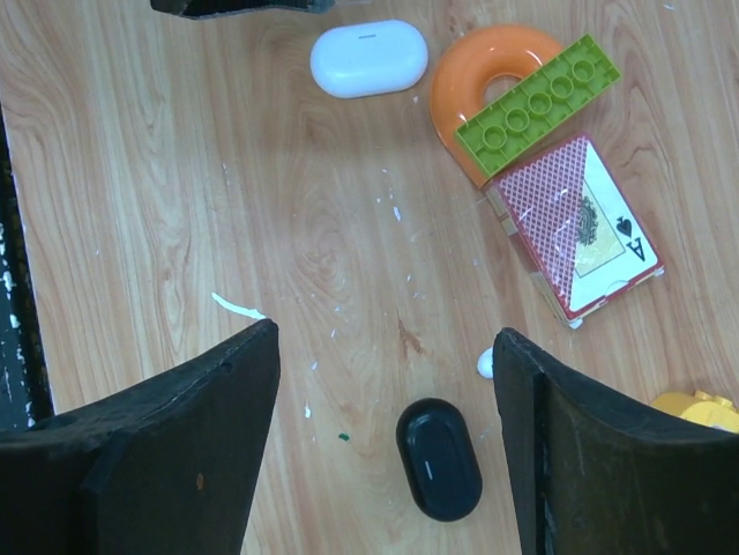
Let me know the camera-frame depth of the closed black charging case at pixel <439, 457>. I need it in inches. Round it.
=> About 10 inches
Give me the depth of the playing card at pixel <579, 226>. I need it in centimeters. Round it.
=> About 27 centimeters
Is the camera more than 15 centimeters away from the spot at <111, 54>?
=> Yes
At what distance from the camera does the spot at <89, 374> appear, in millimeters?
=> About 288 millimeters
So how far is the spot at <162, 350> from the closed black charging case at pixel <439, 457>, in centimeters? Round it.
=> About 17 centimeters
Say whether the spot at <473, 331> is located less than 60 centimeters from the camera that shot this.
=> Yes
